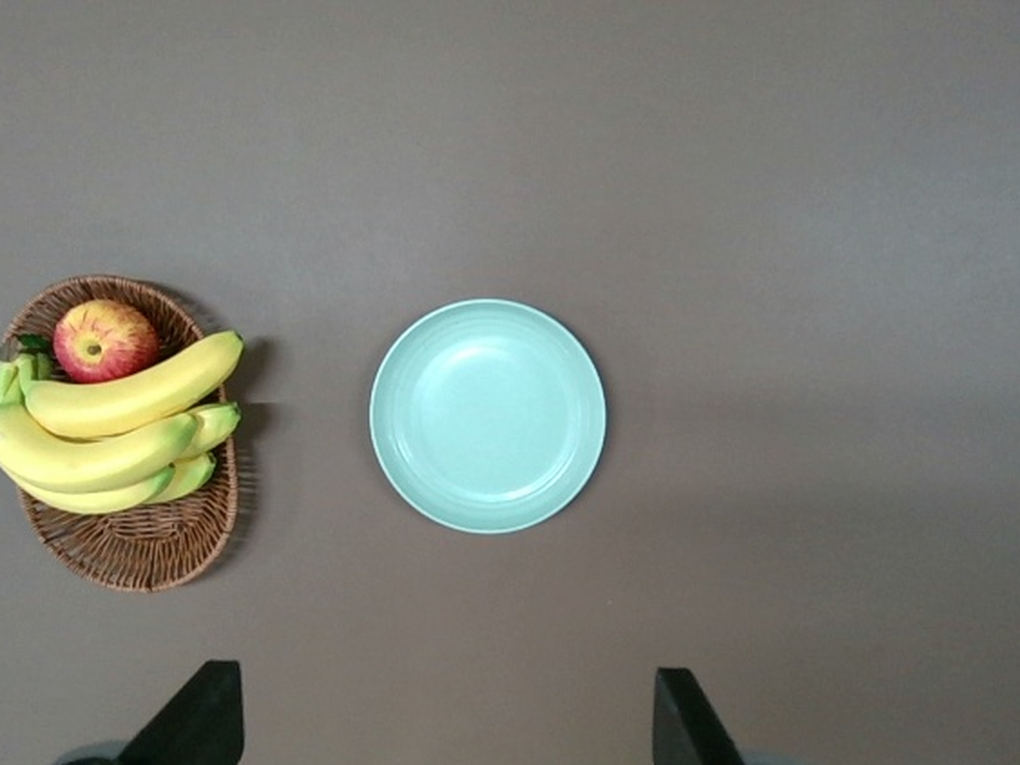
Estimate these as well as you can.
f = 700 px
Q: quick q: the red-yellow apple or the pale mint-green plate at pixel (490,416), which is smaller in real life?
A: the red-yellow apple
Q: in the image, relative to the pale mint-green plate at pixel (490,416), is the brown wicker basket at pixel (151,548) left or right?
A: left
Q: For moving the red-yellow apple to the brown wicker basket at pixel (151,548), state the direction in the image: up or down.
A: down
